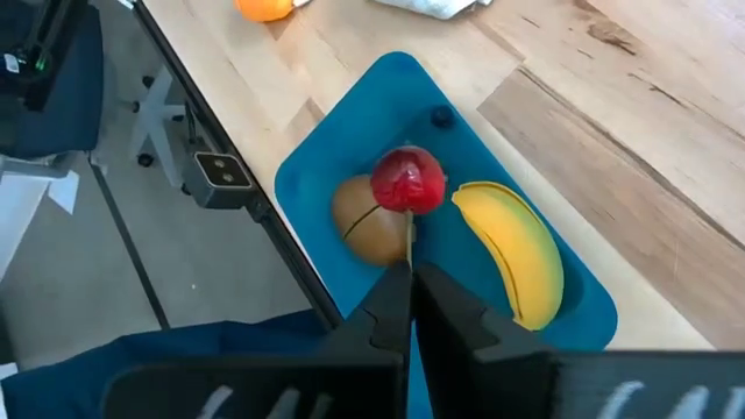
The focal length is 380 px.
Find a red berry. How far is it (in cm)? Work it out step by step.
Position in the image: (406, 184)
Endpoints: (370, 180), (445, 180)
Apparent size = 445 - 370 = 75 px
Actual size: about 2.4 cm
Distance = focal length * actual size / apparent size = 380 * 2.4 / 75 = 12.2 cm
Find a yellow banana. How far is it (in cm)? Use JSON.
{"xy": [511, 251], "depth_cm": 21.4}
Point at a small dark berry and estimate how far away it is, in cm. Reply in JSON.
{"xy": [440, 116], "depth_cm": 26.4}
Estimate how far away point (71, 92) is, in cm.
121.6
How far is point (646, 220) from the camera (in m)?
0.210
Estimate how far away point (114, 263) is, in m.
2.193
